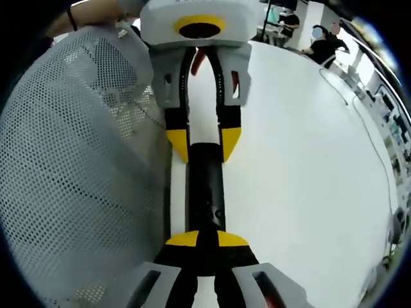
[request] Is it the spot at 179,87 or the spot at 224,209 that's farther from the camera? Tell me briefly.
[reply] The spot at 224,209, by depth.
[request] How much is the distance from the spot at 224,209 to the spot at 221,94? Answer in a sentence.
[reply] The distance is about 11.4 cm.
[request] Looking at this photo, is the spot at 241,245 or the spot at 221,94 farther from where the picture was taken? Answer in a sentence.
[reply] The spot at 221,94 is deeper.
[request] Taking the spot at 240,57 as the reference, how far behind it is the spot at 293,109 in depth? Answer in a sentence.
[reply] The spot at 293,109 sits 13.1 cm further back.
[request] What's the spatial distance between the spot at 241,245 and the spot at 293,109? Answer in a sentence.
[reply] They're about 26.8 cm apart.
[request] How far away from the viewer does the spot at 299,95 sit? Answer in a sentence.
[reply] It's about 24.3 cm away.
